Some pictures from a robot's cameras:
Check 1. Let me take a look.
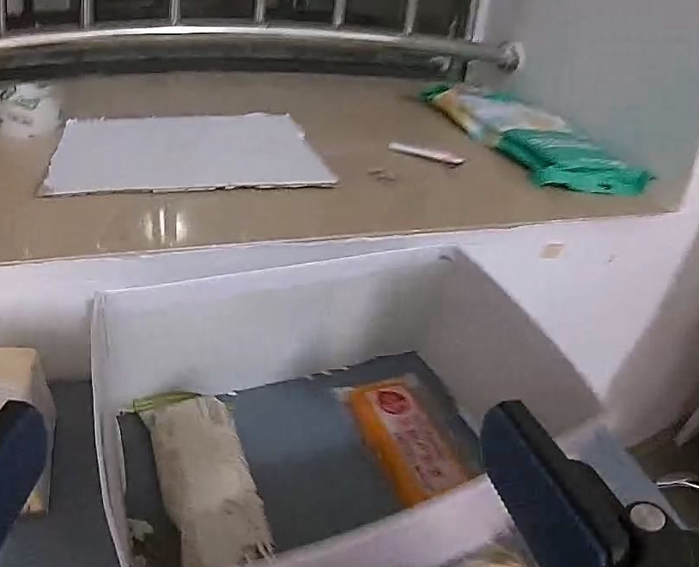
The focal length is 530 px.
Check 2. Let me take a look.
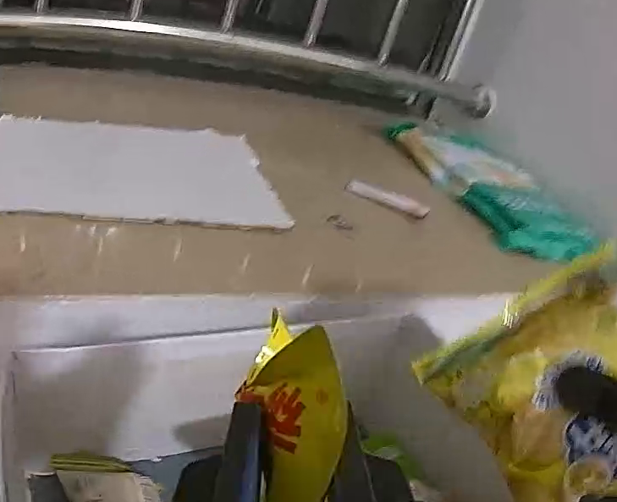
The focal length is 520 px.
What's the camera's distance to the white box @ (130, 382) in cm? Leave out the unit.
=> 28.4
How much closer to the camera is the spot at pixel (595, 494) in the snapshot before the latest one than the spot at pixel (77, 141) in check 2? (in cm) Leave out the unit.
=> 38.2
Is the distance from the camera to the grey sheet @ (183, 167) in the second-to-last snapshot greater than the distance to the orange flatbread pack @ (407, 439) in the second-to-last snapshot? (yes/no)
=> yes
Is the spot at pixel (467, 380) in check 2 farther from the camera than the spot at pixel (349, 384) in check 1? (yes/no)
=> no
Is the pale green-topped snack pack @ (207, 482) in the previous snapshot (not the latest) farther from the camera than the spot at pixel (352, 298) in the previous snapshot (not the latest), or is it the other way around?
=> spot at pixel (352, 298) in the previous snapshot (not the latest)
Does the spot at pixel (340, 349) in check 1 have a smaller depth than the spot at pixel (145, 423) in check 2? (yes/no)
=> no
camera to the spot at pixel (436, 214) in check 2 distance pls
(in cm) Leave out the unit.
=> 57.5
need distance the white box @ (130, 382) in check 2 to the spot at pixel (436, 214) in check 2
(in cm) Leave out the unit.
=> 39.9
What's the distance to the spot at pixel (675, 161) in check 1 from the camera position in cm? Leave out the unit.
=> 63.0
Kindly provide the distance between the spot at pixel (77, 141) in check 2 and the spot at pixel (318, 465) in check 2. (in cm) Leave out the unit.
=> 45.5
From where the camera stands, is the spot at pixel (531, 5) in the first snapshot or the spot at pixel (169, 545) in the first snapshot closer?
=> spot at pixel (169, 545) in the first snapshot
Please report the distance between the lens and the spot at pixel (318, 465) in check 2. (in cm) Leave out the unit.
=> 9.3
